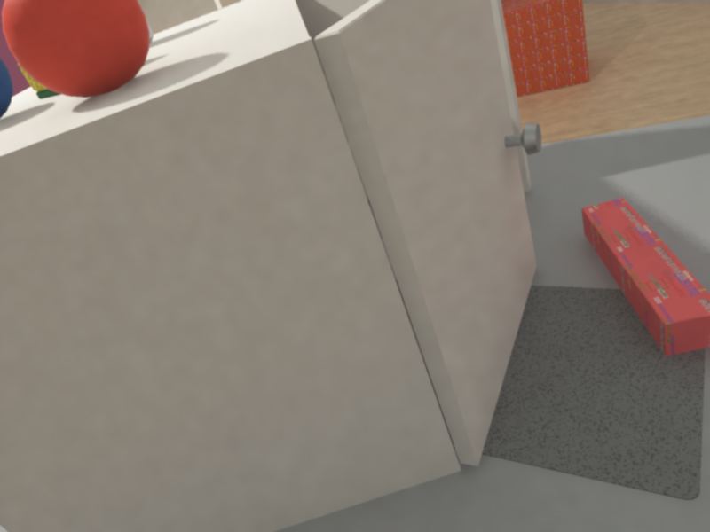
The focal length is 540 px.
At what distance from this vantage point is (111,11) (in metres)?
0.29

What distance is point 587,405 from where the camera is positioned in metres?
0.42

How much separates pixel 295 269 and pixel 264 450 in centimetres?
14.7

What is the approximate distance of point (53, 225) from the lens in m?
0.28

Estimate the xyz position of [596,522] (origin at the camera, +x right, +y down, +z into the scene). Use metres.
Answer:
(0.156, 0.166, 0.350)

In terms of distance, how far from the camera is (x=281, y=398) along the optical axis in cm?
35.3

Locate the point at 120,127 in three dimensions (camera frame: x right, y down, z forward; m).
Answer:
(-0.111, -0.065, 0.255)

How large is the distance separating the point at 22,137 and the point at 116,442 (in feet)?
0.64

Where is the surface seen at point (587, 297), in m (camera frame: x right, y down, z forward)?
(0.223, 0.030, 0.520)

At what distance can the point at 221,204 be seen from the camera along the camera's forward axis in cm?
28.1

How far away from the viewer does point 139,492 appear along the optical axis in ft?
1.25

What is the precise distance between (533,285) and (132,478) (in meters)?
0.41

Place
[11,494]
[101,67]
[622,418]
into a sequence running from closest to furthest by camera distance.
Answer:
[101,67] → [11,494] → [622,418]

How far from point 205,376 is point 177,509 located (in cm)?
12.8

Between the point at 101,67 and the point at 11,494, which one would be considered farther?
the point at 11,494

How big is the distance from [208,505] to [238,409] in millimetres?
98

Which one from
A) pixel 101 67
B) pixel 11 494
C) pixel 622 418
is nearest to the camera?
pixel 101 67

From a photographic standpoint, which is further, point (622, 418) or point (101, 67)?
point (622, 418)

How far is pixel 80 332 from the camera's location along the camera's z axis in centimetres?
30.8

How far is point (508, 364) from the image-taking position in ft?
1.58

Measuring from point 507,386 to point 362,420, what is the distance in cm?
15.4

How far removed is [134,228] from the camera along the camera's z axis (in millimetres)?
281

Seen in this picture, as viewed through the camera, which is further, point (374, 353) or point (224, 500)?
point (224, 500)
